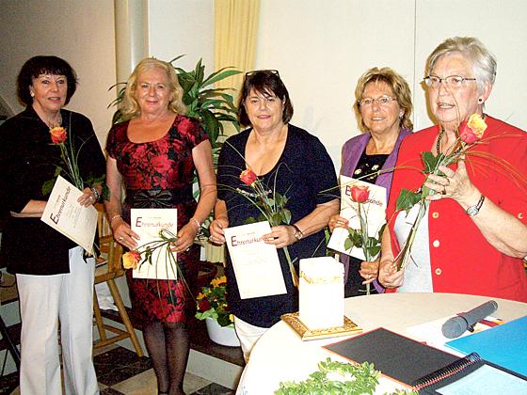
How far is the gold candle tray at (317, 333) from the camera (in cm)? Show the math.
Opposite edges: (287, 324), (362, 329)
True size parallel to the image plane ≈ 19.4 cm
Size in the image = sqrt((362 - 287)^2 + (329 - 324)^2) = 75 px
Focal length ≈ 520 px
Distance from the camera = focal length * true size / size in the image = 520 * 19.4 / 75 = 134.5 cm
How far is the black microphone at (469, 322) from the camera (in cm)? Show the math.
Opposite edges: (441, 332), (497, 308)
True size parallel to the image plane ≈ 15.5 cm
Size in the image = sqrt((497 - 441)^2 + (332 - 308)^2) = 61 px
Distance from the camera = focal length * true size / size in the image = 520 * 15.5 / 61 = 132.1 cm
